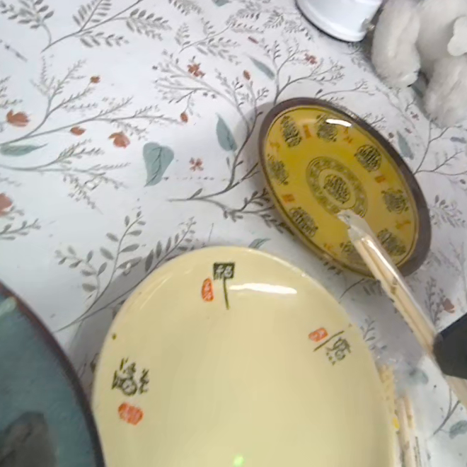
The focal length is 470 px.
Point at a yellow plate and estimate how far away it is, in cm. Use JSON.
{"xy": [331, 164], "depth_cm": 36.7}
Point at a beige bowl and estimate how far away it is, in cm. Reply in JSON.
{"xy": [242, 418], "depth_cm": 21.9}
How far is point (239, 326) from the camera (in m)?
0.243
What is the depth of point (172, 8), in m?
0.387
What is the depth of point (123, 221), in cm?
25.5
